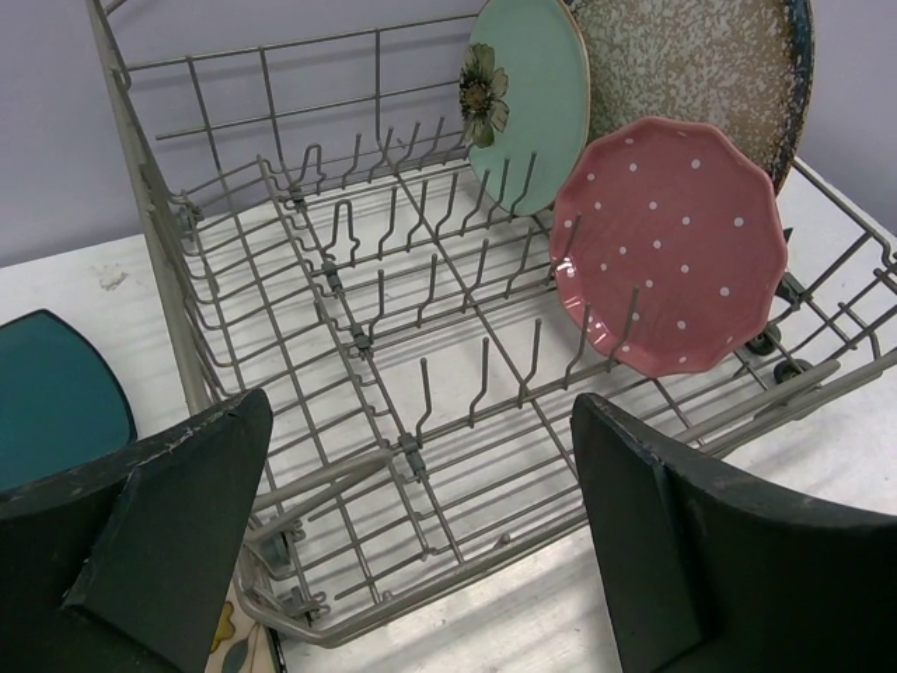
**Measured from the gripper's fingertips, which is closer: the large speckled plate at x=726, y=63 or the mint green plate at x=524, y=73?**
the large speckled plate

**The mint green plate at x=524, y=73 is where the pink dotted plate at x=667, y=225 has to end up. Which way does it move, left or right?**
left

**Would going 400 millimeters forward take the gripper's fingertips beyond the pink dotted plate at x=667, y=225?**
yes

